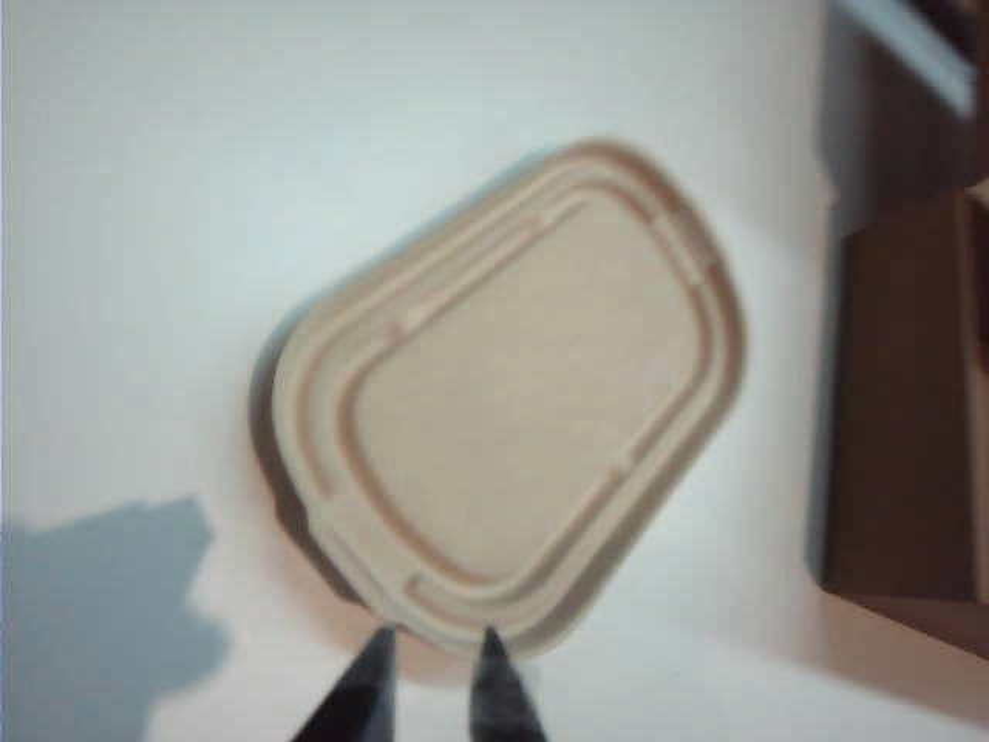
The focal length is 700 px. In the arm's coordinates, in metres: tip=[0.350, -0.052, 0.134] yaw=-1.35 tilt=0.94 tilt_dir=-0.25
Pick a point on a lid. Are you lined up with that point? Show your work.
Lid: pixel (492, 405)
Where the gripper would land if it went straight down: (247, 615)
Error right in the picture ≈ 0.068 m
Error up in the picture ≈ 0.066 m
Picture right, in the arm's axes = (cos(yaw), sin(yaw)) = (cos(-1.35), sin(-1.35)) = (0.219, -0.976)
Picture up, in the arm's axes = (-sin(yaw), cos(yaw)) = (0.976, 0.219)
Move = error right · picture right + error up · picture up = 0.068 · (0.219, -0.976) + 0.066 · (0.976, 0.219) = (0.079, -0.052) m
Goal = tip + move = (0.350, -0.052) + (0.079, -0.052) = (0.429, -0.104) m
Length of the move = √(0.079² + (-0.052)²) = 0.095 m
Lined up (within 0.02 m)? 0.095 ≥ 0.02, so no
